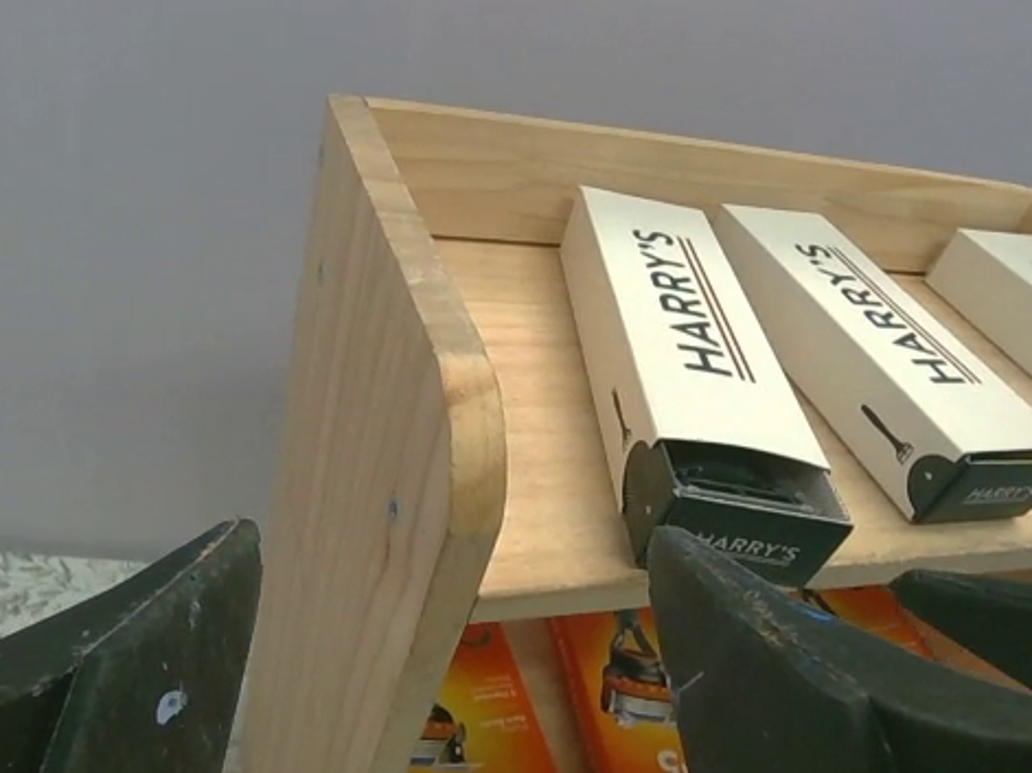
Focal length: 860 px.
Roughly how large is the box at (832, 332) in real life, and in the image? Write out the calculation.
Physical size ≈ 17.1 cm
Edge pixels: (715, 222), (1022, 512)
Size in the image = sqrt((1022 - 715)^2 + (512 - 222)^2) = 422 px
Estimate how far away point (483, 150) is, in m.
0.35
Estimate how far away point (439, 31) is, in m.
0.51
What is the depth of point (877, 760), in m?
0.07
